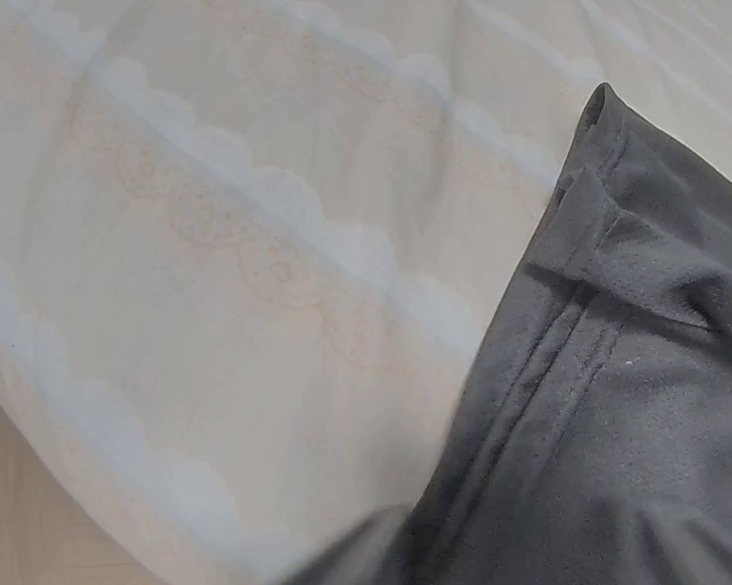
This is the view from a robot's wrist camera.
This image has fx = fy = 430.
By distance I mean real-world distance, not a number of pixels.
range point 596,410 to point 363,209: 8.8 centimeters
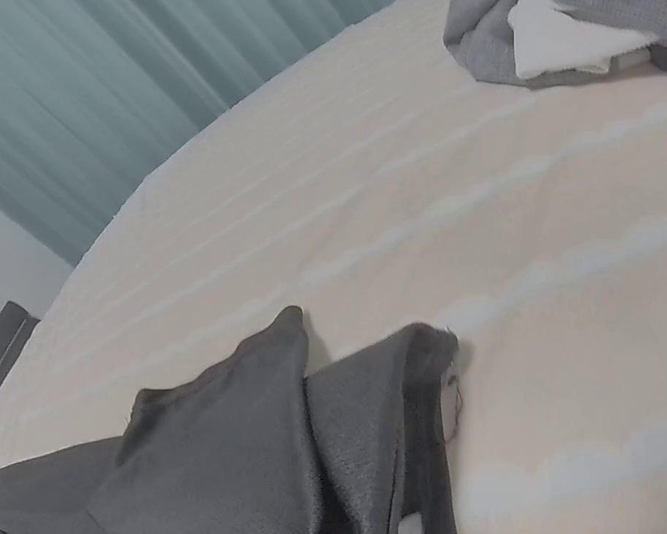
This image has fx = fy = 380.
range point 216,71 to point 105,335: 135.6 centimeters
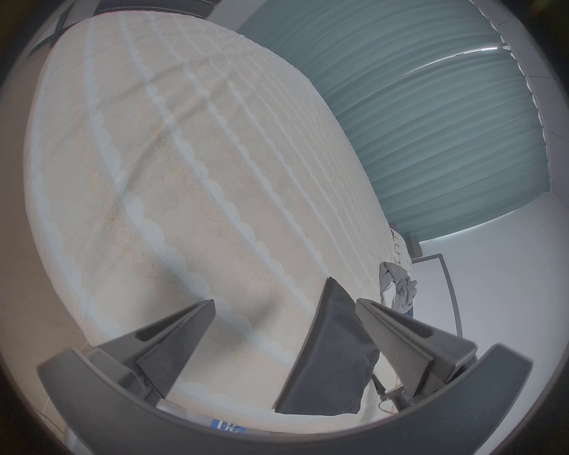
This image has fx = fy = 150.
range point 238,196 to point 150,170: 9.6 centimeters
